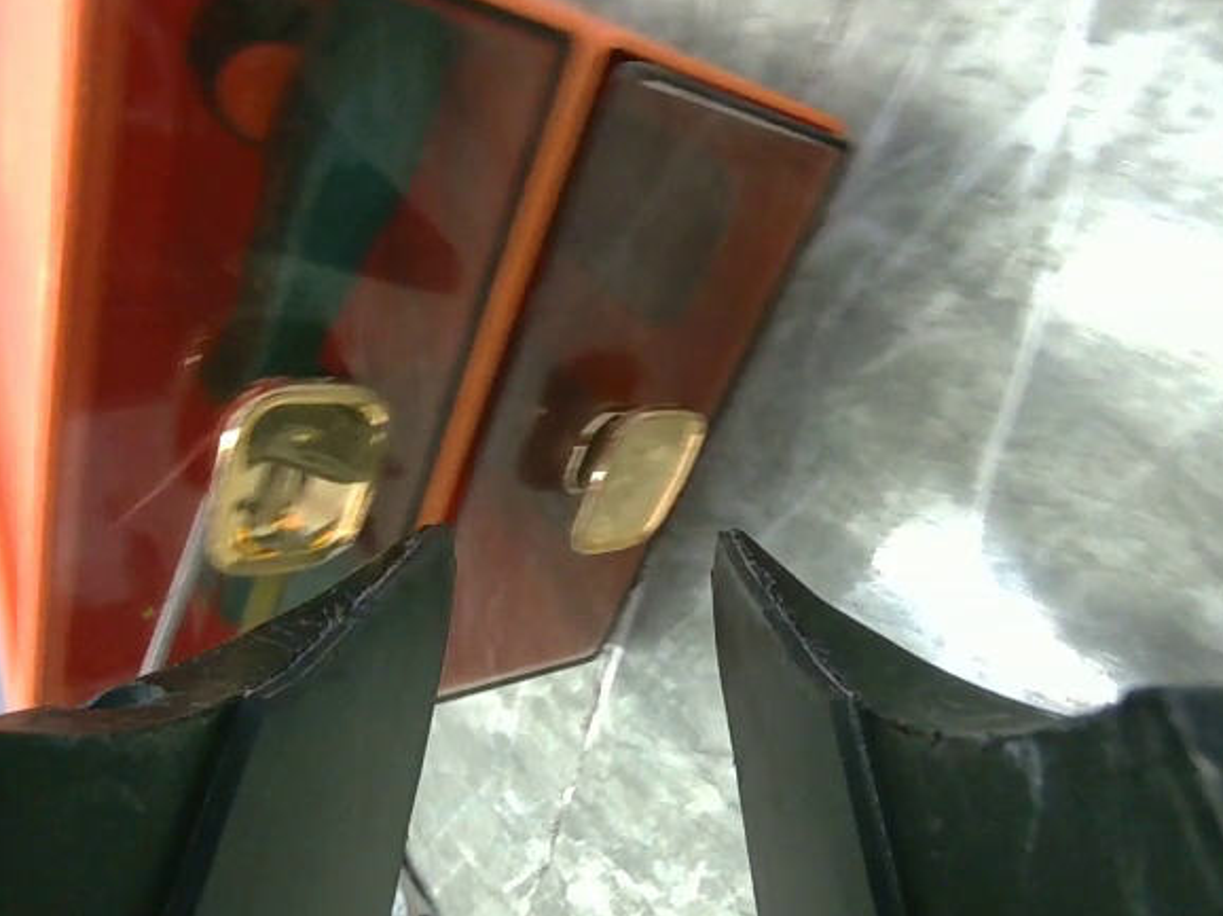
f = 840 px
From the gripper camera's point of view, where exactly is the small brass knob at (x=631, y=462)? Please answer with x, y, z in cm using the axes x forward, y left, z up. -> (18.1, -0.5, -0.4)
